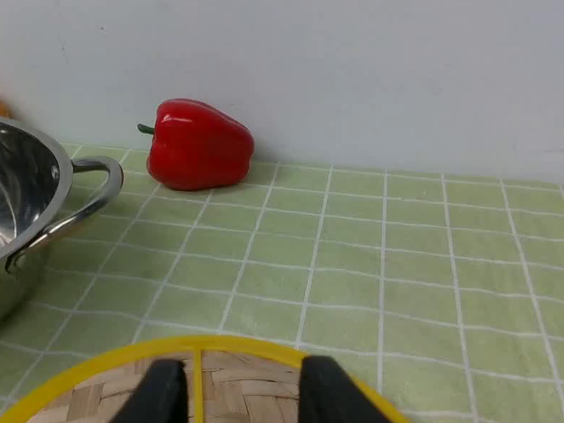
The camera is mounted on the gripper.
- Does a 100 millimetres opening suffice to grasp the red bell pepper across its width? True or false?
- True
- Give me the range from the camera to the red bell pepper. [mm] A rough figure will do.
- Depth: 511 millimetres.
